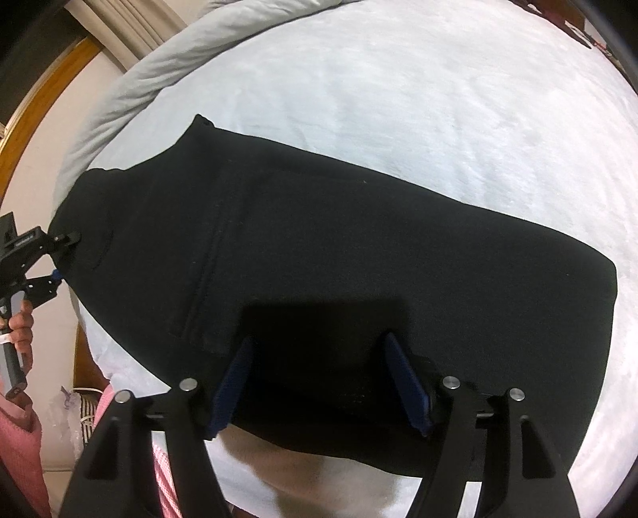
### How far away does the surface at (481, 148) sit from the point where this was shot (cm)? A rough figure will do. Leave out the unit.
14

### distance the pants at (359, 247) and the surface at (285, 119)
Answer in cm. A rough figure will do. Leave out the unit.
16

### In this image, which is closer: the surface at (432, 377) or the surface at (332, 310)?
surface at (432, 377)

### Estimate how far from the lens the pants at (359, 247) is. Answer in cm. A rough figure will do. Leave out the unit.
14

### what depth is the surface at (150, 365) at
Answer in cm. A rough figure will do. Leave out the unit.
14

### Straight-line distance, the surface at (260, 80) to the surface at (481, 148) (cm)? A rough figure will do. Leave out the unit.
28

### Let me know the depth of the surface at (260, 80). Answer in cm. A rough figure will do. Leave out the unit.
25

### Give me the depth of the surface at (285, 119). Answer in cm. A rough figure will do. Leave out the unit.
20

